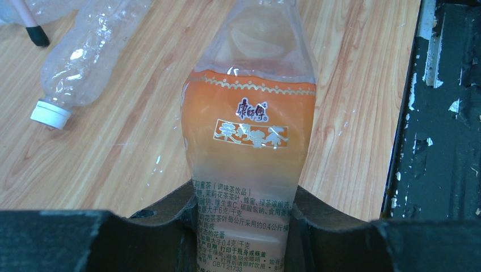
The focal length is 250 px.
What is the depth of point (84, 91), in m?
0.273
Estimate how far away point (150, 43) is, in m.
0.319
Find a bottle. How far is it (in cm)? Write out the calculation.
Position in the image: (248, 104)
Edges: (183, 136), (309, 136)
Apparent size = 309 - 183 = 126 px
True size ≈ 4.2 cm
Depth = focal length * true size / apparent size = 250 * 4.2 / 126 = 8.3 cm
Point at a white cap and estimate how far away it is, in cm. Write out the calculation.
Position in the image: (49, 114)
Edges: (47, 124), (54, 105)
Apparent size = sqrt((54 - 47)^2 + (124 - 105)^2) = 20 px
True size ≈ 2.2 cm
Depth = focal length * true size / apparent size = 250 * 2.2 / 20 = 27.5 cm
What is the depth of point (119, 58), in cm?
31.9
